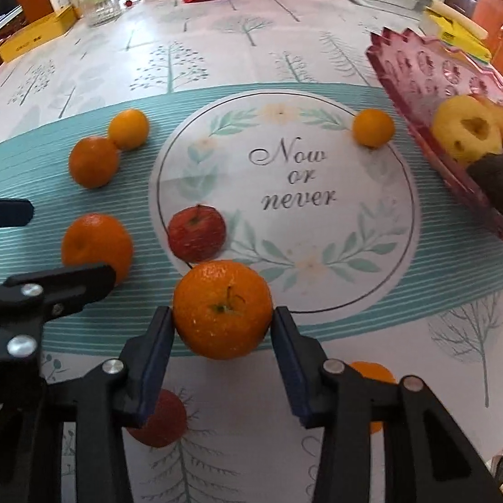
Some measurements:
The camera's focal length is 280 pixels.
In camera coordinates, the small red apple at <197, 230> has a depth of 14.7 cm.
The small orange at <222, 302> is at a depth of 10.3 cm.
The estimated width of the small orange at <222, 302> is 4.0 cm.
The segment joining the small red apple at <197, 230> and the small orange at <222, 302> has a length of 5.4 cm.
